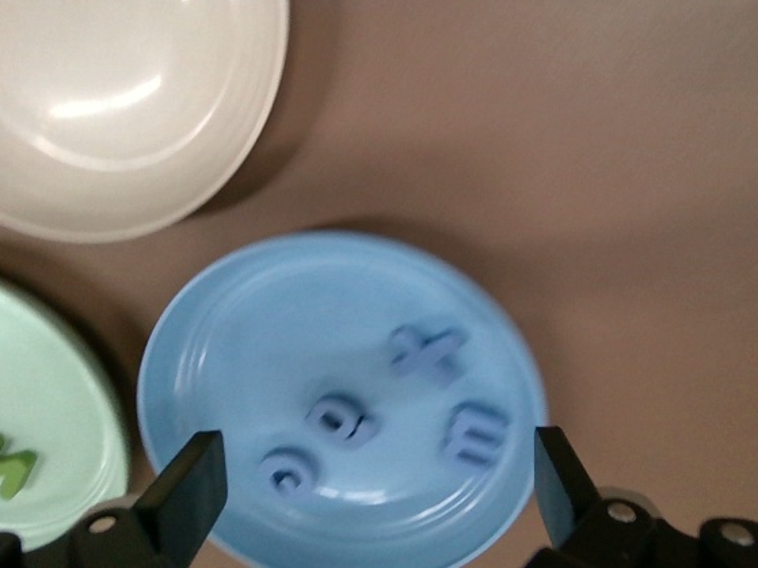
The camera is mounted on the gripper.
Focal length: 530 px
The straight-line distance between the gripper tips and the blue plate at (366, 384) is 105 mm.
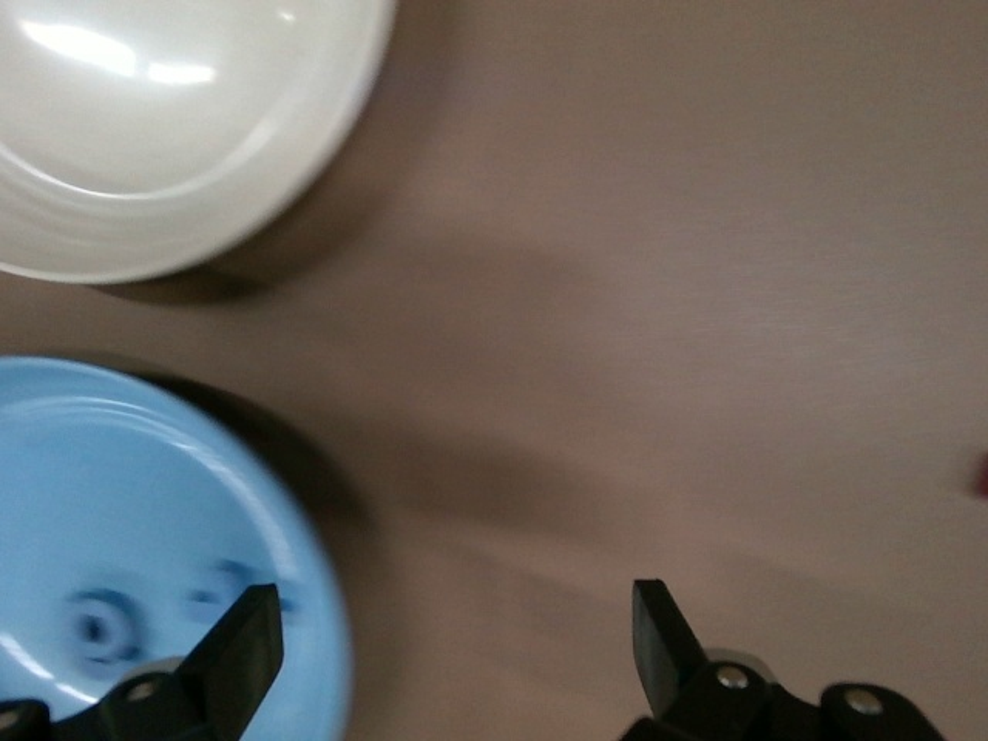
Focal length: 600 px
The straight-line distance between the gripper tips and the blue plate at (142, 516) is 133 mm.
